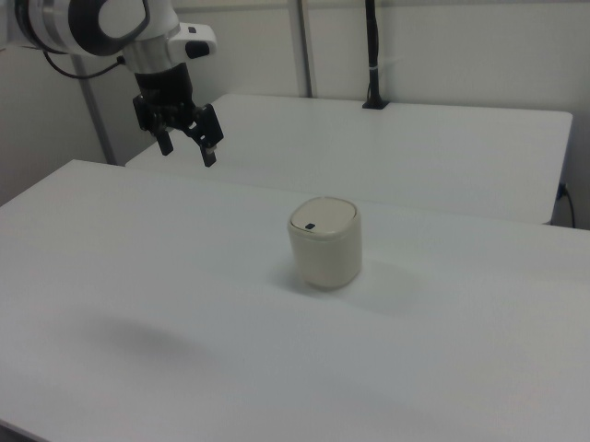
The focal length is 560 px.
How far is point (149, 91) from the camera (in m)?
0.794
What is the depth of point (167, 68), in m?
0.780
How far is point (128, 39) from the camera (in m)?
0.686
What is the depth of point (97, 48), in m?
0.662
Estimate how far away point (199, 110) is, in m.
0.808
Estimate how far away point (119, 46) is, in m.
0.684
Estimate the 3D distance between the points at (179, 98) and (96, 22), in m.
0.184
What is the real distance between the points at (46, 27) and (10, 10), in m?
0.060
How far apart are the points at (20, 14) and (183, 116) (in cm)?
24.7
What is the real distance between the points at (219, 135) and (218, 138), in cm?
0.4
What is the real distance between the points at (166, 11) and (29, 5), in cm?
16.5
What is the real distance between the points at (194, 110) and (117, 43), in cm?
16.8
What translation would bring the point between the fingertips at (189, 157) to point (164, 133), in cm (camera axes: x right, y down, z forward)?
-4.1, -4.1, 0.1
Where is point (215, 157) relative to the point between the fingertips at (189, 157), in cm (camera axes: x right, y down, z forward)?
4.7, 0.2, -3.3
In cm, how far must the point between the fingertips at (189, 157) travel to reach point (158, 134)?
6.1
